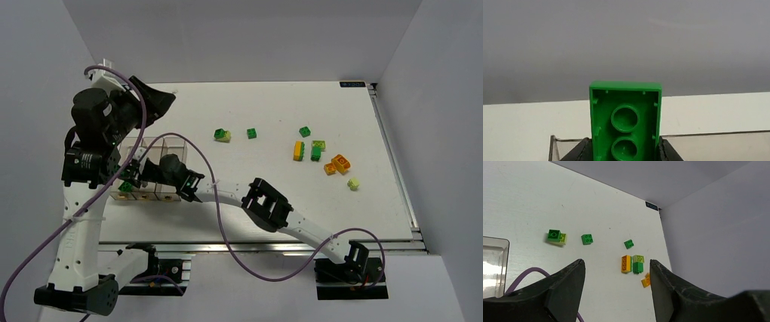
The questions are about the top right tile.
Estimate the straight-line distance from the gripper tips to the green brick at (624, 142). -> 0.013 m
